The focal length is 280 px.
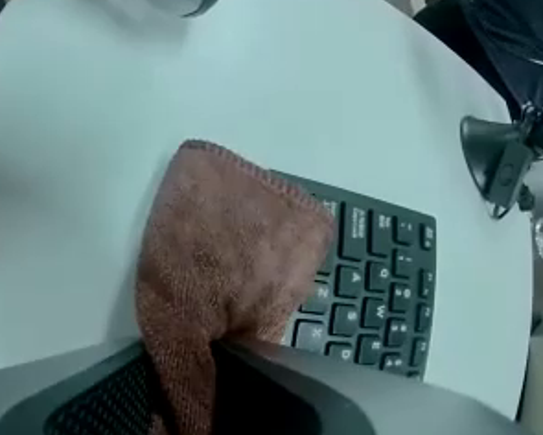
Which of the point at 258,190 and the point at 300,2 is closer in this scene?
the point at 258,190

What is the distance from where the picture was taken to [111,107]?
0.118m

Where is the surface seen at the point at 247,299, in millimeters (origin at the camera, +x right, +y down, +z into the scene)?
(-9, 33, 112)

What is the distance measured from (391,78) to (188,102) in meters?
0.189

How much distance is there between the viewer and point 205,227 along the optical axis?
0.108 meters

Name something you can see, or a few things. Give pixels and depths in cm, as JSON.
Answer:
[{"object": "cloth", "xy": [218, 262], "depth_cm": 10.7}, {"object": "keyboard", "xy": [381, 273], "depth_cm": 15.4}]

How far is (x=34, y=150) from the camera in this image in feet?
0.316

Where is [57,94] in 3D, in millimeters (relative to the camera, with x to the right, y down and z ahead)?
(-105, -64, 105)

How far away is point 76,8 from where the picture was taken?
0.114m

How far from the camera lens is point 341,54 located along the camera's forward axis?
0.209 m

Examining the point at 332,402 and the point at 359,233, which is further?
the point at 359,233

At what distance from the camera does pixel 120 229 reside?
112mm

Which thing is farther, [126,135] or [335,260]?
[335,260]

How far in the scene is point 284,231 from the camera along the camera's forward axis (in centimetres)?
11.9

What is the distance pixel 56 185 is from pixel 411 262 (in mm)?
196

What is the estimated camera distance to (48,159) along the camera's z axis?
9.9 centimetres

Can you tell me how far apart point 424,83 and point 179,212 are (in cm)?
27.9
